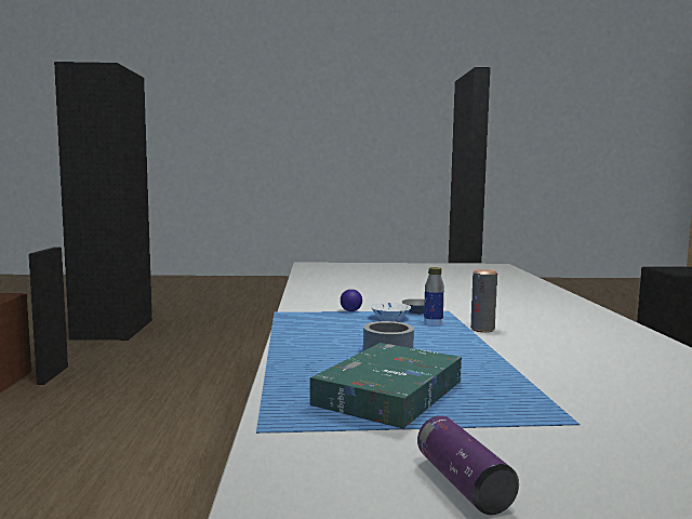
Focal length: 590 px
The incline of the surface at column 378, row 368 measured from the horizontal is 0°.
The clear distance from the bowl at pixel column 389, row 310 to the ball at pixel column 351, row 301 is 39 mm.
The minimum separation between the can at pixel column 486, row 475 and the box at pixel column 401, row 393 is 80 mm.
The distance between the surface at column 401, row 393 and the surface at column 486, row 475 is 232 mm.
